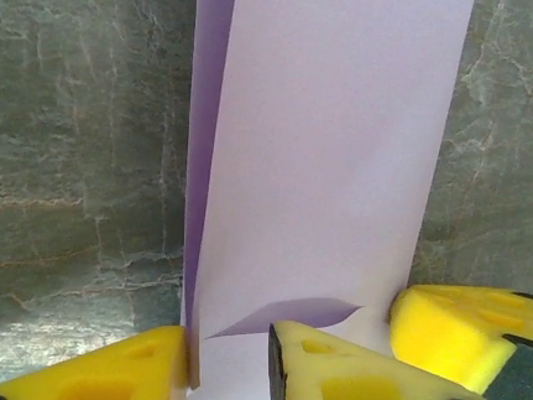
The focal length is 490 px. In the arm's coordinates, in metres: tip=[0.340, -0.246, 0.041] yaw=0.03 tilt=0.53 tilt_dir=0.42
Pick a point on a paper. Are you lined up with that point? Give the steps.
Paper: pixel (332, 19)
Where the gripper would land: (177, 290)
Gap right in the image: about 0.044 m
Gap up in the image: about 0.062 m
Image right, in the arm's axes = (cos(yaw), sin(yaw)) = (cos(0.03), sin(0.03)) = (1.000, 0.030)
Image up, in the arm's axes = (-sin(yaw), cos(yaw)) = (-0.030, 1.000)
Move = gap right * image right + gap up * image up = 0.044 * (1.000, 0.030) + 0.062 * (-0.030, 1.000) = (0.042, 0.063) m
Goal = tip + move = (0.340, -0.246) + (0.042, 0.063) = (0.382, -0.183) m
Length of the move = sqrt(0.042^2 + 0.063^2) = 0.076 m
Lined up (within 0.02 m)? 0.076 >= 0.02, so no
